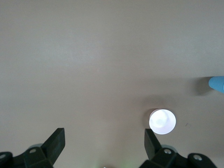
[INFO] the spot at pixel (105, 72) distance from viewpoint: 61.4 centimetres
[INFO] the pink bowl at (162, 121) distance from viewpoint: 63.1 centimetres
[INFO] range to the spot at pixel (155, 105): 63.3 centimetres
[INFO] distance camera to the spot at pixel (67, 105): 64.3 centimetres
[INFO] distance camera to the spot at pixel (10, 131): 67.3 centimetres
